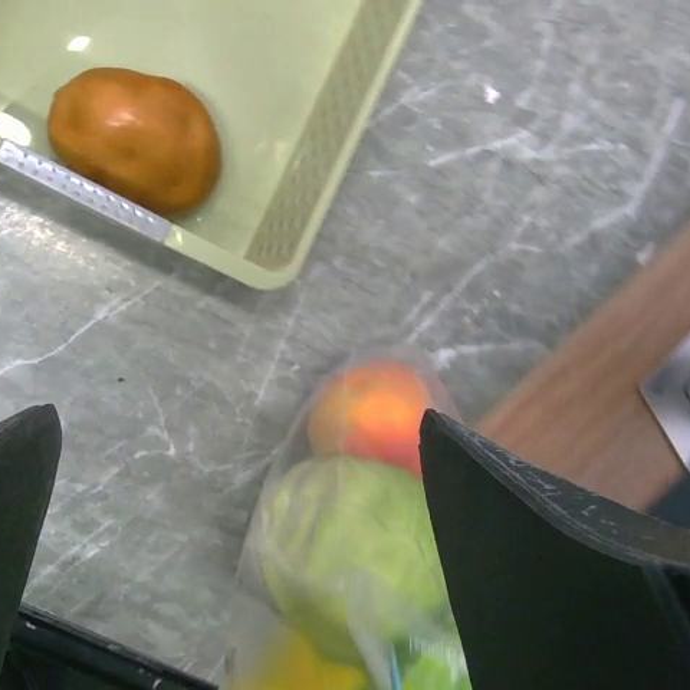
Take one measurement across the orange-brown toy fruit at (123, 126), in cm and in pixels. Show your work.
Physical size ≈ 8.9 cm
Endpoints: (56, 92), (219, 174)
Size in the image = sqrt((219 - 56)^2 + (174 - 92)^2) = 182 px
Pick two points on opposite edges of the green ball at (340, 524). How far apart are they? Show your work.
Physical size ≈ 7.6 cm
Endpoints: (325, 457), (366, 635)
Size in the image = sqrt((366 - 325)^2 + (635 - 457)^2) = 183 px
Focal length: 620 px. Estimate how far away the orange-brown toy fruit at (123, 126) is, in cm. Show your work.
Depth = focal length * physical size / size in the image = 620 * 8.9 / 182 = 30.3 cm
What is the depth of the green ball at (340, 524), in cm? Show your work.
Depth = focal length * physical size / size in the image = 620 * 7.6 / 183 = 25.7 cm
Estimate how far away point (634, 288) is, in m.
0.46
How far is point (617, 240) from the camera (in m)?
0.46
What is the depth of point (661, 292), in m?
0.46
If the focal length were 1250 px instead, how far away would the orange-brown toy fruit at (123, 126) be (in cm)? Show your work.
Depth = focal length * physical size / size in the image = 1250 * 8.9 / 182 = 61.1 cm
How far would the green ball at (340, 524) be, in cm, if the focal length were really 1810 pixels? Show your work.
Depth = focal length * physical size / size in the image = 1810 * 7.6 / 183 = 75.2 cm
